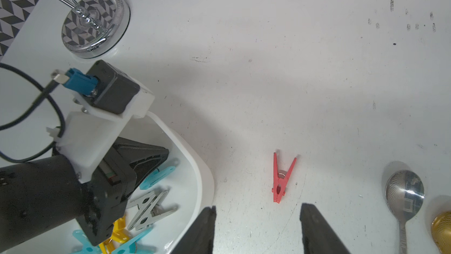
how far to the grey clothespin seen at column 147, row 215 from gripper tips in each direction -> left by 13.2 cm, down by 14.3 cm, forward by 9.4 cm
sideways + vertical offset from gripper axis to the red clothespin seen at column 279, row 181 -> right by 4.1 cm, down by 9.0 cm
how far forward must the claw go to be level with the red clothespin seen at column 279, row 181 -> 10.1 cm
